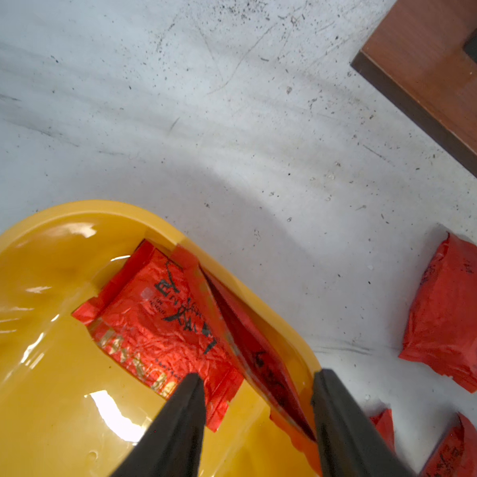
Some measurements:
How far in front of the tool tip does the crinkled red tea bag at (465, 317) sit along the tool axis, ignoring sideways offset? I need it in cm.

Approx. 7.0 cm.

whats the distance to the glossy yellow plastic tray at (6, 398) from the gripper fingers
I need it in cm.

Approx. 15.6 cm.

How far must the arm move sideways so the gripper is aligned with the crinkled red tea bag at (465, 317)? I need it in cm.

Right by 13.3 cm.

